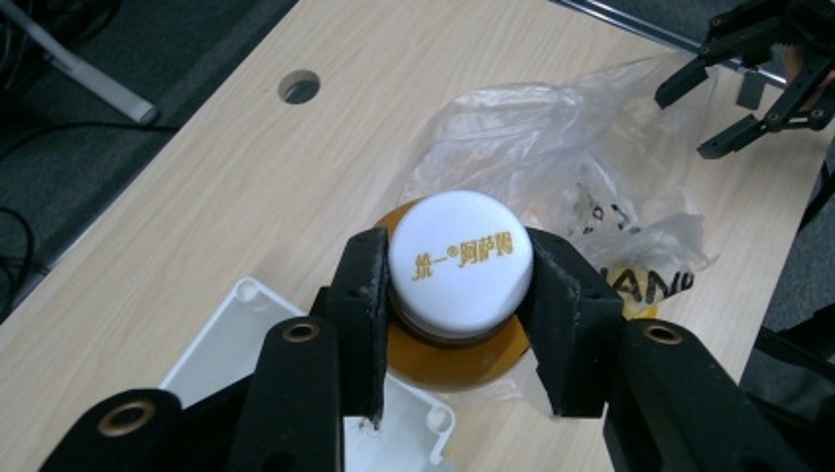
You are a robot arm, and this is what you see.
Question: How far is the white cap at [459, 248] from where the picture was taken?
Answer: about 9.2 cm

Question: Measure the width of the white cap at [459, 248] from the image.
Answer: about 3.0 cm

